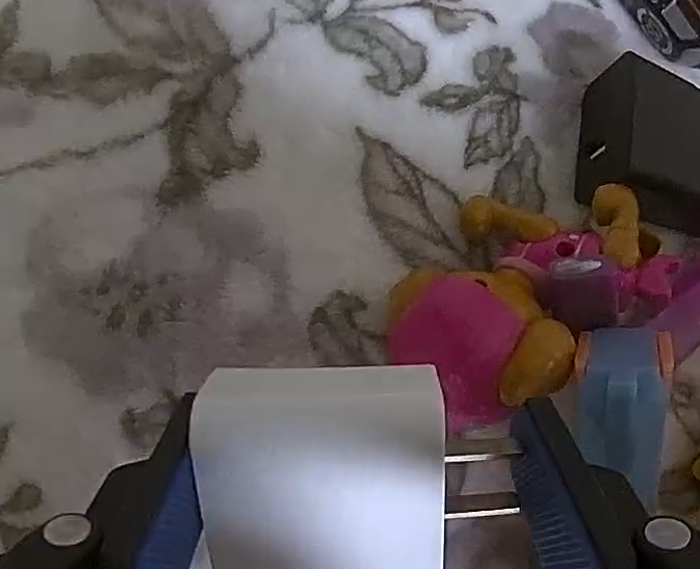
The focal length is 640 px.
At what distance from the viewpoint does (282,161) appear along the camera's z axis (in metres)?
0.172

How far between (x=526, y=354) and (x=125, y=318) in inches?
3.90

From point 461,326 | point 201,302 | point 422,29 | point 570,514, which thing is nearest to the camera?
point 570,514

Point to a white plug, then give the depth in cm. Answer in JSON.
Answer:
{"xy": [315, 479], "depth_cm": 10.0}

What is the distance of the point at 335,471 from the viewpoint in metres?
0.100

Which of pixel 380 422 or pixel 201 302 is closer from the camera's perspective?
pixel 380 422

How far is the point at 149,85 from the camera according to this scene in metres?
0.170

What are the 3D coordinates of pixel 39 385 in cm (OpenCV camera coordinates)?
(-8.1, 2.7, 15.1)

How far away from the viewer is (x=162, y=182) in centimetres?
16.6

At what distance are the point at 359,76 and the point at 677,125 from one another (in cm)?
9.4

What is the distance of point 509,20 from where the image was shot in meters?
0.192

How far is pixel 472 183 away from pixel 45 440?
0.137m

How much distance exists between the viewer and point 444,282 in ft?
0.467

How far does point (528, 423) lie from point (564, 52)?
0.137 m

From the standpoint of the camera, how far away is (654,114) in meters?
0.159

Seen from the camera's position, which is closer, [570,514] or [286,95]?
[570,514]

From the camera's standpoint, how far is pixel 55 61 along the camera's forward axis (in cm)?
16.7

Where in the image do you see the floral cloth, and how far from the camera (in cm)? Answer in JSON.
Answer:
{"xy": [17, 48], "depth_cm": 16.5}

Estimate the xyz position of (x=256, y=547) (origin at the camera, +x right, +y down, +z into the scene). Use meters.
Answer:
(-0.016, 0.045, 0.101)
